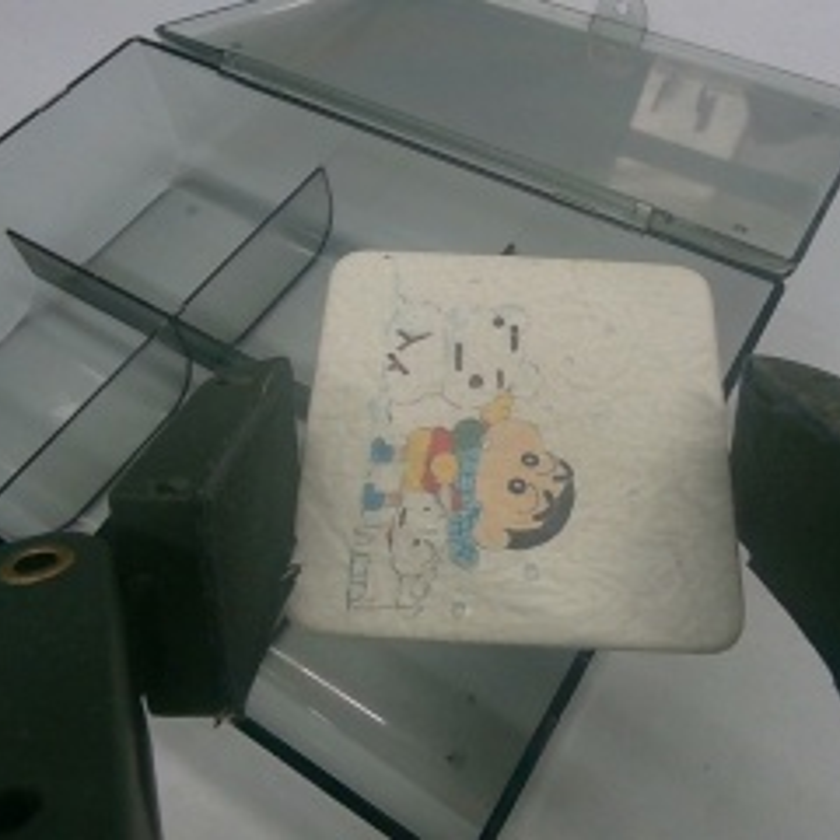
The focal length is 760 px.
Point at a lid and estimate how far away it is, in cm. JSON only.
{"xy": [659, 131], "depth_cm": 23.8}
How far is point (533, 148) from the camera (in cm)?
23.7
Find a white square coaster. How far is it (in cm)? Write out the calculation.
Position in the image: (516, 516)
Edge pixels: (305, 441), (725, 459)
Apparent span = sqrt((725 - 305)**2 + (459 - 441)**2) = 420 px
True span ~ 5.0 cm
Depth = focal length * true span / apparent span = 760 * 5.0 / 420 = 9.0 cm
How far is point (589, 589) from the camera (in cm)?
8.4
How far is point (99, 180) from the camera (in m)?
0.212
